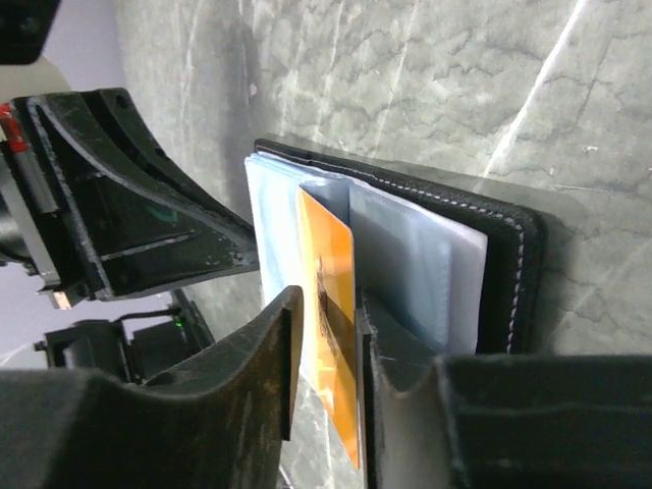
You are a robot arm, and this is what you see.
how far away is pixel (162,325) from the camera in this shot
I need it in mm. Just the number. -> 512
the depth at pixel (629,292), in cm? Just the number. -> 7.6
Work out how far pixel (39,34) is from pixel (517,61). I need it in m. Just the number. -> 0.223
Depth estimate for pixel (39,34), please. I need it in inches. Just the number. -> 8.3
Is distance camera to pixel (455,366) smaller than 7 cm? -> yes
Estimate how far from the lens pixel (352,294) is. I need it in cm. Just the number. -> 12.5
